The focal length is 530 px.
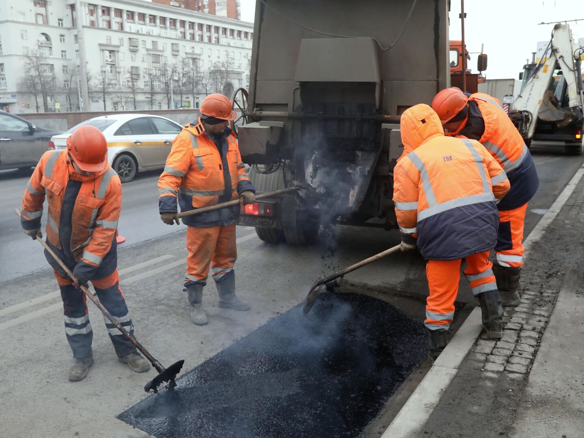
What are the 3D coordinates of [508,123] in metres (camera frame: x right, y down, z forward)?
(1.70, -0.75, 4.31)

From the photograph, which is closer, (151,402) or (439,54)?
(151,402)

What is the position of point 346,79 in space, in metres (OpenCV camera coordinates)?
(0.51, -1.29, 4.99)

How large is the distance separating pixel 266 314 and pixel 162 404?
1.46 m

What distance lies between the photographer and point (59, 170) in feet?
10.5

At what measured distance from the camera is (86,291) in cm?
328

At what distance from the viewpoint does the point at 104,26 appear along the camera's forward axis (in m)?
72.1

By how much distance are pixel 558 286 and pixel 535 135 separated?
1264 centimetres

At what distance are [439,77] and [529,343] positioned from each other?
103 inches

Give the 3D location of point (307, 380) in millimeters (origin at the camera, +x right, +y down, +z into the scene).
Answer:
(97, 1023, 3405)

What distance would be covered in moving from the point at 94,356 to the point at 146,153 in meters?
8.80

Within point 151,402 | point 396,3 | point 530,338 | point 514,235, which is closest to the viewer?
point 151,402

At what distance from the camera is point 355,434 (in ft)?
9.47

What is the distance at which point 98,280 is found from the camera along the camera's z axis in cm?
343

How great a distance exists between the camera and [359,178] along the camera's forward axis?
520 cm

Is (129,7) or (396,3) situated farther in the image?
(129,7)

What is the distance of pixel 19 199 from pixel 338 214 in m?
6.63

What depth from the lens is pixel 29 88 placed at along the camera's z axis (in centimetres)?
6021

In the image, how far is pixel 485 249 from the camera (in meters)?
3.42

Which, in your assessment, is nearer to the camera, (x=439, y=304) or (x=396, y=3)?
(x=439, y=304)

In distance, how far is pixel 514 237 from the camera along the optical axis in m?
4.36

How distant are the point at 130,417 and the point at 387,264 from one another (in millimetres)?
3390

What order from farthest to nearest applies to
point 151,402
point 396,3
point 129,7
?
point 129,7 > point 396,3 > point 151,402
